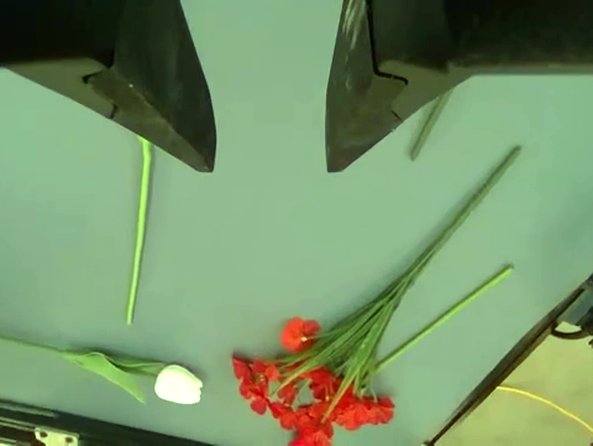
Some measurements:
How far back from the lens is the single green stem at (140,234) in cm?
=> 32 cm
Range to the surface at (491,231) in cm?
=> 28 cm
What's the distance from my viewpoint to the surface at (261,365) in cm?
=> 38 cm
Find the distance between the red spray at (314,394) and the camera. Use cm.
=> 38 cm
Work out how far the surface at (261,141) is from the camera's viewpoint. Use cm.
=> 26 cm
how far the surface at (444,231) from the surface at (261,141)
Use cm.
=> 15 cm
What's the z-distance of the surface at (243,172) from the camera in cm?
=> 28 cm
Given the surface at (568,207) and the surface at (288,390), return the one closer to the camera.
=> The surface at (568,207)
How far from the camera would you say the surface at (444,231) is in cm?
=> 29 cm
